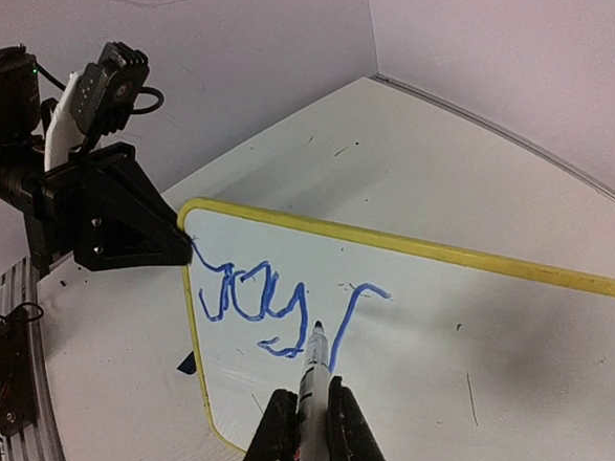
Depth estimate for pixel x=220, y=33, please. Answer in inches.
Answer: about 19.0 inches
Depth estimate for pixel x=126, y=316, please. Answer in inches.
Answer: about 15.7 inches
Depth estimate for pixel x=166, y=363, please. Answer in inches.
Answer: about 13.8 inches
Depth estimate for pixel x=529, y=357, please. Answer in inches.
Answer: about 5.1 inches
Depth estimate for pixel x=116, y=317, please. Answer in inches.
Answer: about 15.8 inches
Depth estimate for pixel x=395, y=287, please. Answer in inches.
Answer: about 6.0 inches
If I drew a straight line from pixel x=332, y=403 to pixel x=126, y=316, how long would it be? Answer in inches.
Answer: about 15.6 inches
